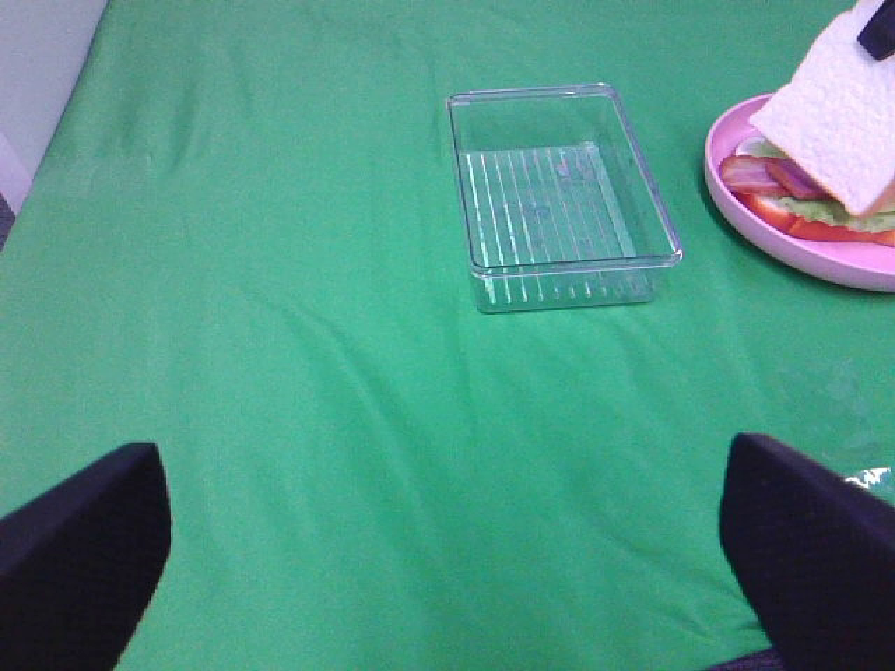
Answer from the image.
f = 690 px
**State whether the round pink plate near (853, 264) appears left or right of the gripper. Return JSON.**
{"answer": "right"}

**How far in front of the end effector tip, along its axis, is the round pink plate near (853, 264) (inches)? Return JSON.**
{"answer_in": 12.7}

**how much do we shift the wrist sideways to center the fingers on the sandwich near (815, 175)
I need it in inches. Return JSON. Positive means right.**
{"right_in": 10.1}

